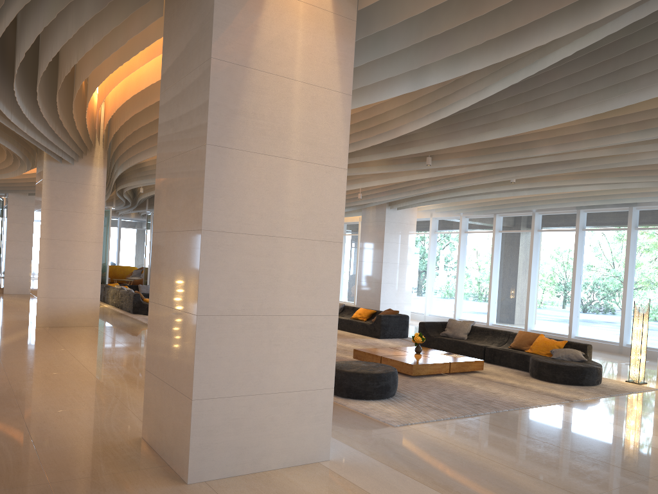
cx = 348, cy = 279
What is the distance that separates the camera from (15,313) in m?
14.3

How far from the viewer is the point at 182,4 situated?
186 inches

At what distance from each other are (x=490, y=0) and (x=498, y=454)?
391cm

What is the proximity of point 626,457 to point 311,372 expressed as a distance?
323 cm

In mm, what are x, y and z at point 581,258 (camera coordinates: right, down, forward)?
(6034, -544, 14749)

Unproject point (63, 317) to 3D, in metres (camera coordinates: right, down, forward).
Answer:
(-6.19, 0.81, 12.38)

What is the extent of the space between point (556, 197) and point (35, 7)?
39.1ft

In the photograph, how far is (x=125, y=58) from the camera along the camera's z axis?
22.0 feet

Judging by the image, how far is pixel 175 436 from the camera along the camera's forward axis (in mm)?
4463

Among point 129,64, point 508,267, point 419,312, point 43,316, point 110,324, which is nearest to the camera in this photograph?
point 129,64

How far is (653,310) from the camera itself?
1320 cm

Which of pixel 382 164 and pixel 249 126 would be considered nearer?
pixel 249 126

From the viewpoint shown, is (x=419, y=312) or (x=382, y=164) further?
(x=419, y=312)

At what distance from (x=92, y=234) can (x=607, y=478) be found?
11.4 m

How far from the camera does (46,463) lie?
14.6 ft

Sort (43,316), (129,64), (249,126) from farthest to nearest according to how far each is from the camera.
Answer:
1. (43,316)
2. (129,64)
3. (249,126)

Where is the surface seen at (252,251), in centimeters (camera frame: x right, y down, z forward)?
(-74, -22, 440)

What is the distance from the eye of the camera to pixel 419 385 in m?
8.30

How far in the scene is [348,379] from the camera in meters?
7.15

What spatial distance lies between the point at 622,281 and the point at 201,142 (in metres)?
12.4

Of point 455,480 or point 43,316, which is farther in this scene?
point 43,316

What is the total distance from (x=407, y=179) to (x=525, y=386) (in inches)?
194

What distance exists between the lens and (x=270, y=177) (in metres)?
4.45
